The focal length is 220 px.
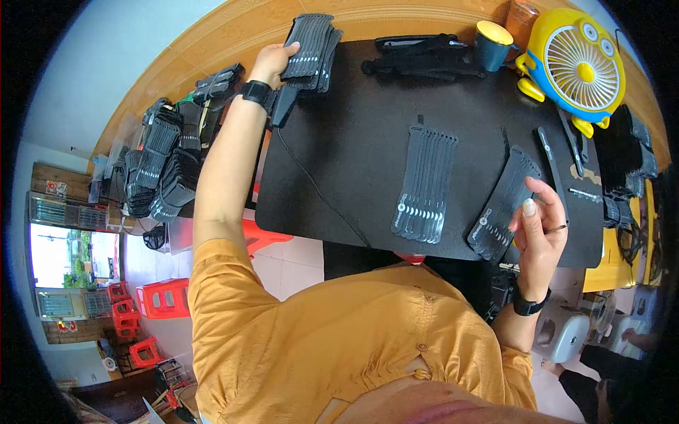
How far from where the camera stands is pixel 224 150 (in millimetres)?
258

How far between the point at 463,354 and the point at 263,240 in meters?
1.083

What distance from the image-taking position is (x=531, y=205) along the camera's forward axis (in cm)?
16.8

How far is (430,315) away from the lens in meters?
0.259

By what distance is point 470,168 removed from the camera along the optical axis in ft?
1.050

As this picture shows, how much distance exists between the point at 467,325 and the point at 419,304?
0.263ft

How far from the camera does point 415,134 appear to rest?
35.0cm

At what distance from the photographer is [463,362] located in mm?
185

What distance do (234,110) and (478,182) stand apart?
1.319 ft

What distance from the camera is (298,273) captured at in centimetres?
118.1

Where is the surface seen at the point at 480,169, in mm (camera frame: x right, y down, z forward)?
(233, -83, 314)

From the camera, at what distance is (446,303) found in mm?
274

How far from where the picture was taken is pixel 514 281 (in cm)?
24.2

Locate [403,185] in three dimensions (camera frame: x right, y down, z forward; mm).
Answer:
(100, -55, 358)

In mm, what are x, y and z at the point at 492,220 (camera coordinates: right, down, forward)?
(238, 4, 290)
